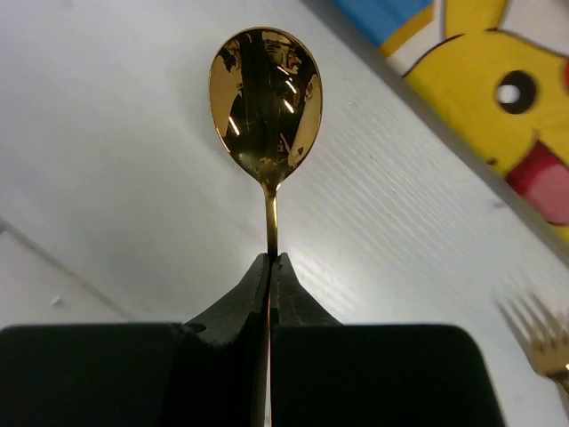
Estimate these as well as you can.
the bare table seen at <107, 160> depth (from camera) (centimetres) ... 18
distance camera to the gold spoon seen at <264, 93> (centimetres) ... 12
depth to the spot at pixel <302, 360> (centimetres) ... 3
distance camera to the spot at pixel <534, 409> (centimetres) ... 21
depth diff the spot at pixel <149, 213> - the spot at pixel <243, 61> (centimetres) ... 7
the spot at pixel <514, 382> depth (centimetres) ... 20
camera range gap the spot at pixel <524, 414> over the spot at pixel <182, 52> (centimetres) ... 5
